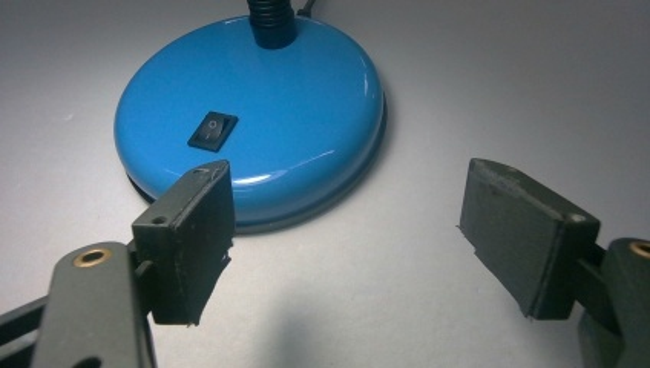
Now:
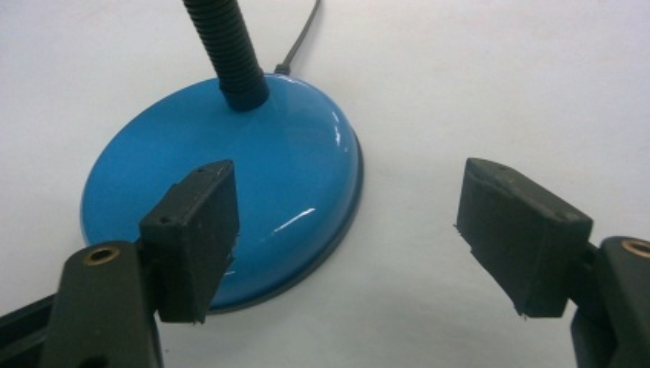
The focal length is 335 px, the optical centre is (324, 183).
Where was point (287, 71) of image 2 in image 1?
[309, 14]
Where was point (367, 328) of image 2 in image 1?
[387, 253]
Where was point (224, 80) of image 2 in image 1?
[256, 16]
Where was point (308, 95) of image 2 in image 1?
[335, 40]
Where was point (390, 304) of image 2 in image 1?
[407, 234]
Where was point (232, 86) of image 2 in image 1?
[263, 23]
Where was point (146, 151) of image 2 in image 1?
[174, 81]
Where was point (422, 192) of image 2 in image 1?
[438, 140]
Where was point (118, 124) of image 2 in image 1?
[133, 58]
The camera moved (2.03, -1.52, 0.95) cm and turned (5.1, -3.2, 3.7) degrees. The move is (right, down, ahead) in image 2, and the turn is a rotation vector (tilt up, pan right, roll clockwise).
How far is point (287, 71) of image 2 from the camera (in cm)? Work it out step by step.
Match in image 1: (309, 14)
Lens distortion: small
With the camera's turn undone = (309, 14) rotated by (-5.1, 3.2, -3.7) degrees = (318, 51)
Parallax in x = 318 - 287 = 31 px
Pixels from centre = 318 - 324 = -6 px
Depth = (focal length * move right - pixels from centre * move ahead) / parallax = (335 * 2.03 - (-6) * 0.95) / 31 = (680.05 - (-5.7)) / 31 = 685.75 / 31 = 22.1 cm
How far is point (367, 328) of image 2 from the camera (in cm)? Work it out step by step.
Match in image 1: (387, 253)
Lens distortion: small
With the camera's turn undone = (387, 253) rotated by (-5.1, 3.2, -3.7) degrees = (414, 281)
Parallax in x = 414 - 367 = 47 px
Pixels from centre = 414 - 324 = 90 px
Depth = (focal length * move right - pixels from centre * move ahead) / parallax = (335 * 2.03 - 90 * 0.95) / 47 = (680.05 - 85.5) / 47 = 594.55 / 47 = 12.6 cm
